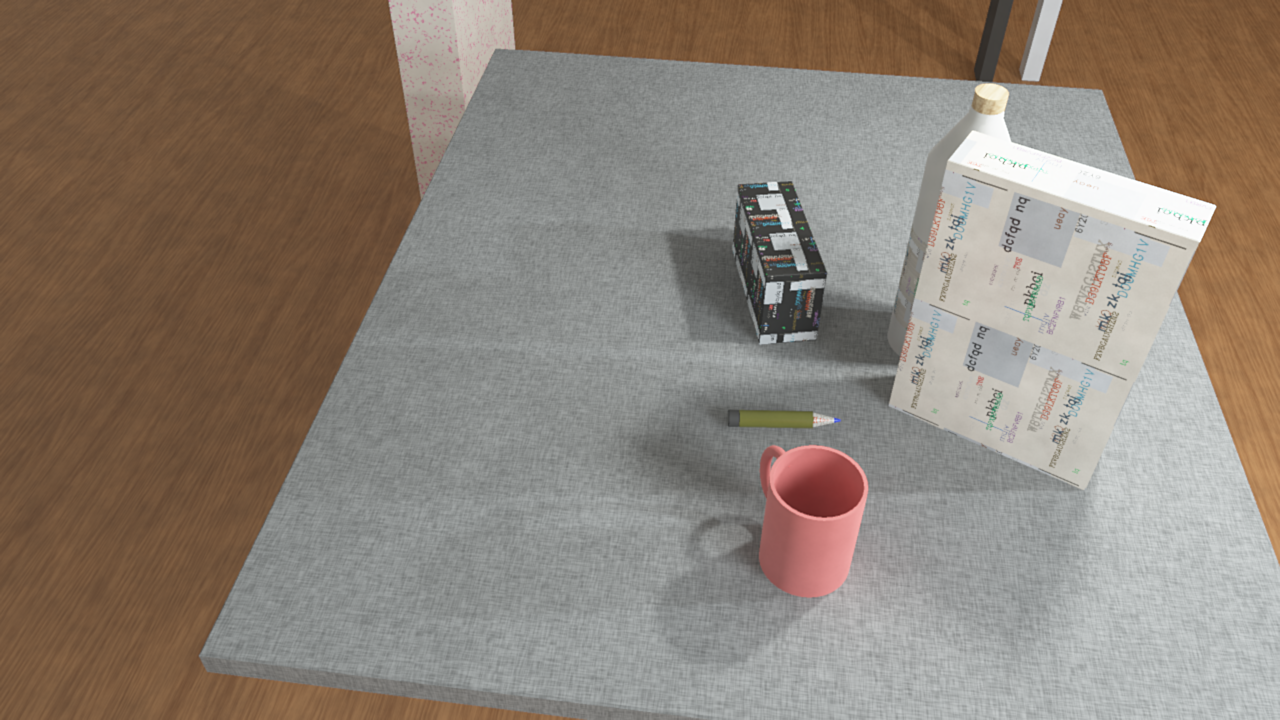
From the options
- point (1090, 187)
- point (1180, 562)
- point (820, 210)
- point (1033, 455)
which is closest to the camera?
point (1090, 187)

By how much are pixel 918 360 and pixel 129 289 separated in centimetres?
196.9

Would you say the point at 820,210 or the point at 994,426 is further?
the point at 820,210

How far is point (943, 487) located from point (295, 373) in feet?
5.074

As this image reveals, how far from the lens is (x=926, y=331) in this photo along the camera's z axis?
1.027 metres

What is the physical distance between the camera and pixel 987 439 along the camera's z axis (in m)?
1.064

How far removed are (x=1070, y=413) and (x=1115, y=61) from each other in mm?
2629

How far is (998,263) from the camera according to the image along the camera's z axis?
0.937 meters

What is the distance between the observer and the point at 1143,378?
1.147m

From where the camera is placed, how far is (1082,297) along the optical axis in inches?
35.81

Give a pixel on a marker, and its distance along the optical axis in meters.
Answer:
[777, 419], 1.078 meters

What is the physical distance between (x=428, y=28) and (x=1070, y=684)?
62.54 inches

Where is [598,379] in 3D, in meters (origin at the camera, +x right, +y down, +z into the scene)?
(-0.045, 0.021, 1.141)

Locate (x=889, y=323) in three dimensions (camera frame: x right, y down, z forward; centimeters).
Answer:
(28.6, -4.2, 121.0)

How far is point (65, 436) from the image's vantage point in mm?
2066

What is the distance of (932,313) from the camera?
101.0 centimetres

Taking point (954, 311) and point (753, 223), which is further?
point (753, 223)

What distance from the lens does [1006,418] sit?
3.393ft
